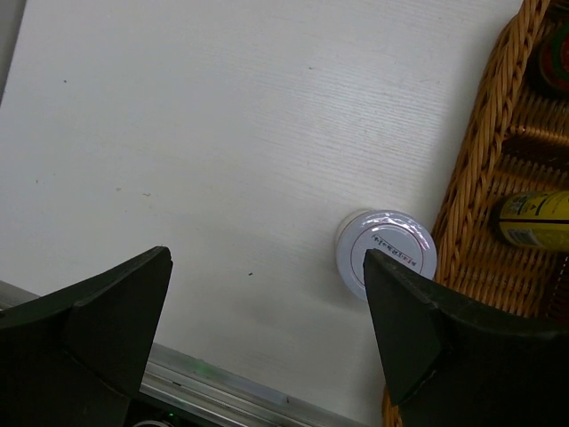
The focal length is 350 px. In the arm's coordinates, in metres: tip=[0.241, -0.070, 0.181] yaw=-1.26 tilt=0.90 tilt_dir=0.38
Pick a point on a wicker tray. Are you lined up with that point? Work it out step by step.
Wicker tray: pixel (516, 126)
Spot straight below the gripper: (291, 236)
Error right in the picture ≈ 0.160 m
Error up in the picture ≈ 0.080 m
Picture right, in the arm's axes = (cos(yaw), sin(yaw)) = (cos(-1.26), sin(-1.26)) = (0.306, -0.952)
Picture up, in the arm's axes = (-sin(yaw), cos(yaw)) = (0.952, 0.306)
Move = error right × picture right + error up × picture up = 0.160 × (0.306, -0.952) + 0.080 × (0.952, 0.306) = (0.125, -0.128) m
Goal = tip + move = (0.241, -0.070) + (0.125, -0.128) = (0.366, -0.198) m
Length of the move = √(0.125² + (-0.128)²) = 0.179 m
Lined up (within 0.02 m)? 0.179 ≥ 0.02, so no
